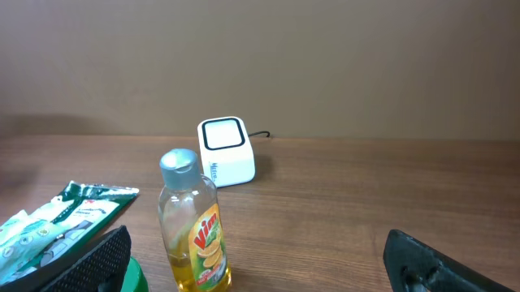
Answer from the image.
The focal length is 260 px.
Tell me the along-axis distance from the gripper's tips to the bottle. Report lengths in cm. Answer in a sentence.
The axial distance from the jaws to the bottle is 11.5 centimeters.
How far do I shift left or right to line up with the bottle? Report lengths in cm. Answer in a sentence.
The side offset from the fingertips to the bottle works out to 6.0 centimeters left.
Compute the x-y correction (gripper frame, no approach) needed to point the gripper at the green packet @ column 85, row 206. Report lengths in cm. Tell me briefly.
It's 27.3 centimeters left and 18.8 centimeters down.
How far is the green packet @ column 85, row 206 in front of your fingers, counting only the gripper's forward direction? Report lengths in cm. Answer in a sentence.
The along-axis distance from the fingertips to the green packet @ column 85, row 206 works out to 26.1 centimeters.
